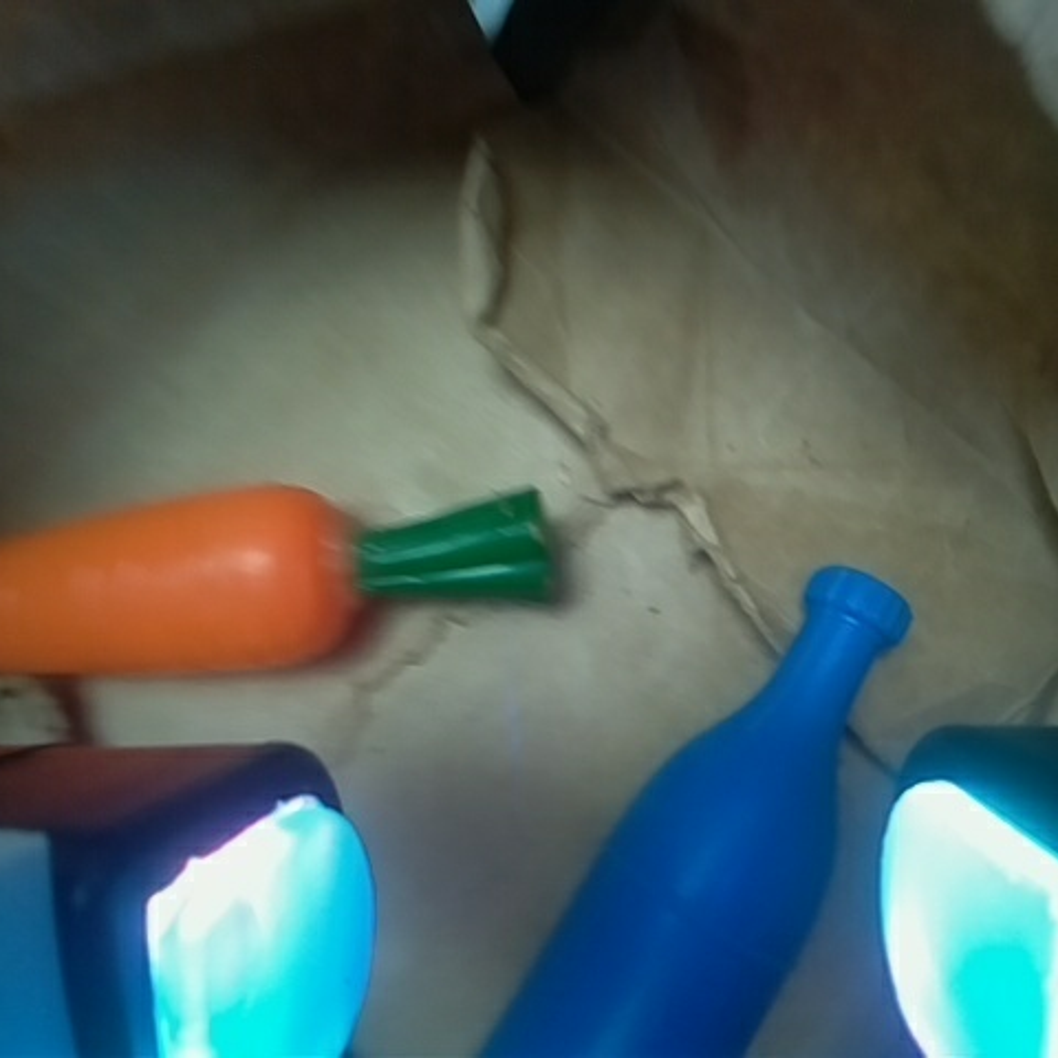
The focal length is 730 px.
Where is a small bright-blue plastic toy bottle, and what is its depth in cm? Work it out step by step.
Location: (666, 959)
Edge pixels: (640, 793), (820, 900)
Size in the image = √((820 - 640)² + (900 - 793)²) = 209 px
Real size ≈ 3.0 cm
Depth = focal length × real size / size in the image = 730 × 3.0 / 209 = 10.5 cm
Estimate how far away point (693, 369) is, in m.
0.141
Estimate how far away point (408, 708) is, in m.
0.128
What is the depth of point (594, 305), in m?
0.138
